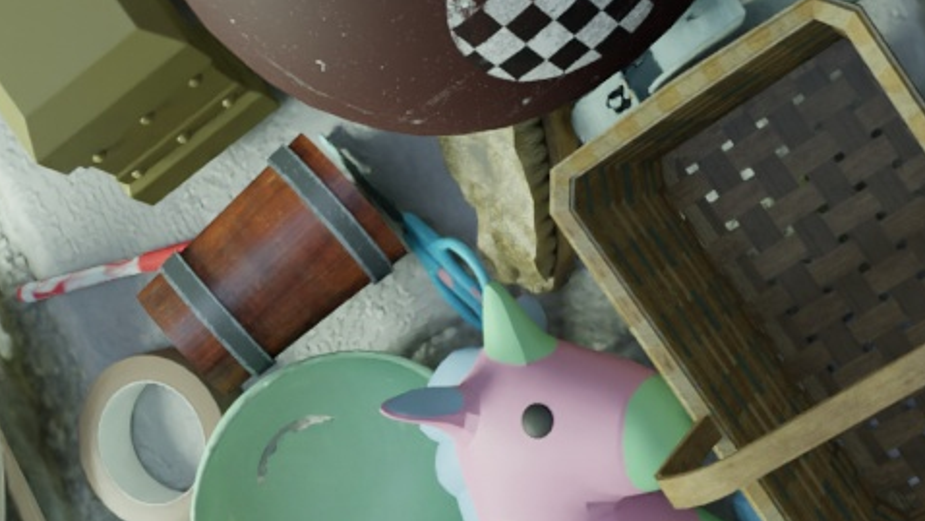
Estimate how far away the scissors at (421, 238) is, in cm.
88.0
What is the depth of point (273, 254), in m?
0.835
